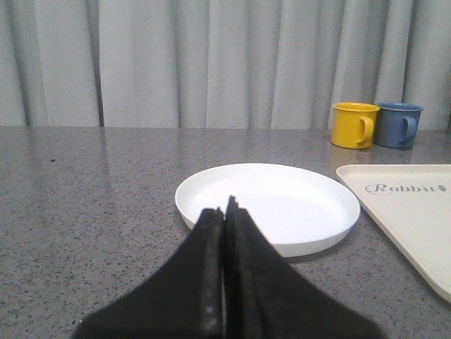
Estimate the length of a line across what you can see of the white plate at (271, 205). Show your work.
Physical size ≈ 18.3 cm
Opposite edges: (184, 180), (350, 230)
Apparent size = √((350 - 184)² + (230 - 180)²) = 173 px
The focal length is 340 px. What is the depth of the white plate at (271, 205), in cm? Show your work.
Depth = focal length · physical size / apparent size = 340 · 18.3 / 173 = 36.0 cm
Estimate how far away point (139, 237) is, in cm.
31.5
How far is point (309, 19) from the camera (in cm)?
65.8
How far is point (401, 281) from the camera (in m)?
0.263
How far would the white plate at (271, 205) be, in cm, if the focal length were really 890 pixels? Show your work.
Depth = focal length · physical size / apparent size = 890 · 18.3 / 173 = 94.1 cm
